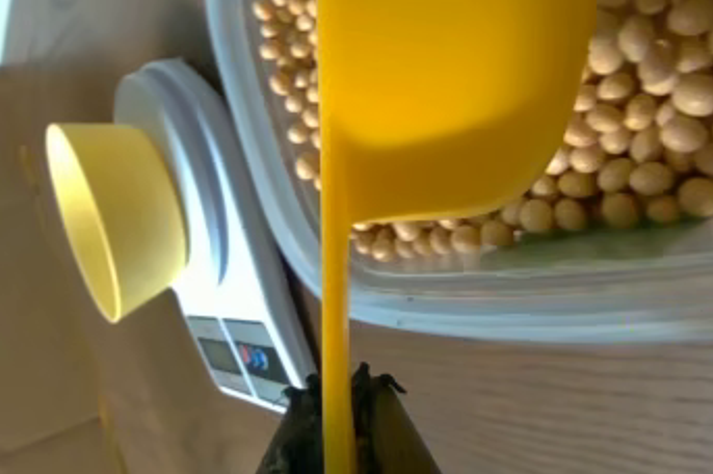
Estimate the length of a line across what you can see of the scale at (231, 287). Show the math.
True size ≈ 21.5 cm
Edge pixels: (151, 63), (273, 408)
Apparent size = √((273 − 151)² + (408 − 63)²) = 366 px
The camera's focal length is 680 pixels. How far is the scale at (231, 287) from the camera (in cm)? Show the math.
Distance from the camera = focal length × true size ÷ apparent size = 680 × 21.5 ÷ 366 = 39.9 cm
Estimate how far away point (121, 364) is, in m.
0.885
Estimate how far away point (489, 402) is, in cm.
25.2
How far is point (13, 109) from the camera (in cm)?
108.3
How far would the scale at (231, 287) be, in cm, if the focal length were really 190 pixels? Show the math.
Distance from the camera = focal length × true size ÷ apparent size = 190 × 21.5 ÷ 366 = 11.2 cm
